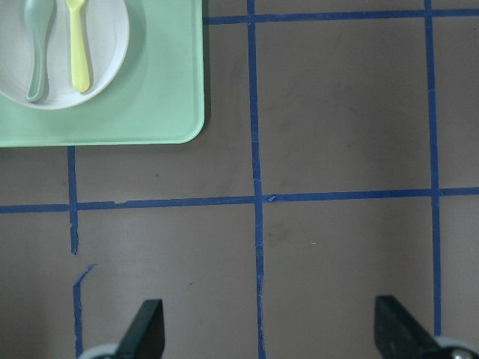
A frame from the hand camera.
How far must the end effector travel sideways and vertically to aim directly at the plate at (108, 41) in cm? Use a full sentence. Relative to where the gripper currently aims, the plate at (108, 41) lies 18.7 centimetres left and 20.8 centimetres up.
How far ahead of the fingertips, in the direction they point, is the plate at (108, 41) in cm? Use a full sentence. Along the tool axis, the plate at (108, 41) sits beyond the tool tip by 31.3 centimetres.
